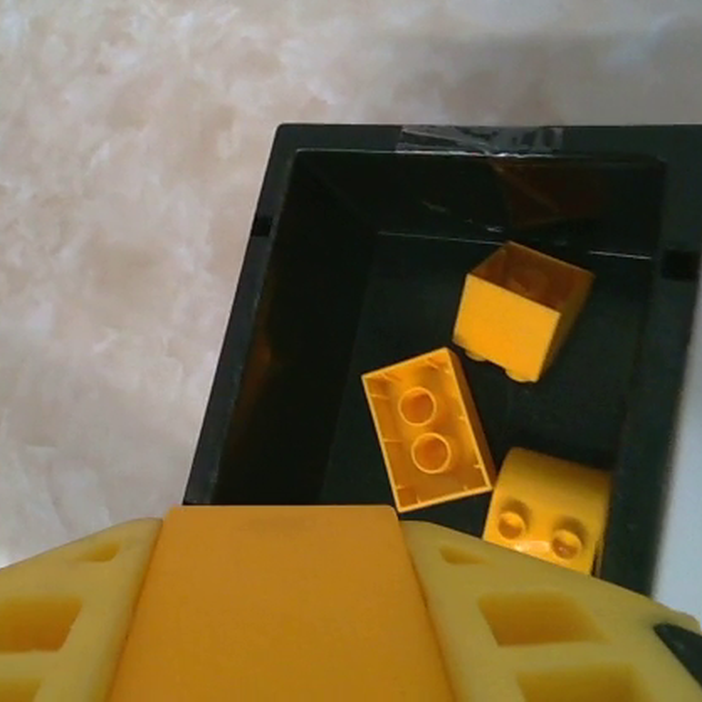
Input: How far off is the orange lego at pixel (x=429, y=429) from the yellow lego at pixel (x=548, y=504)?
Output: ~43 mm
Input: Please, the length of the orange lego at pixel (x=429, y=429)?
Output: ~48 mm
Input: How do the yellow-orange block at pixel (x=282, y=602) and the orange lego at pixel (x=429, y=429) compare, which is closer to the camera?
Output: The yellow-orange block
Input: Range to the yellow lego at pixel (x=548, y=504)?
Output: ~202 mm
Input: Width of the orange lego at pixel (x=429, y=429) please.
Output: ~34 mm
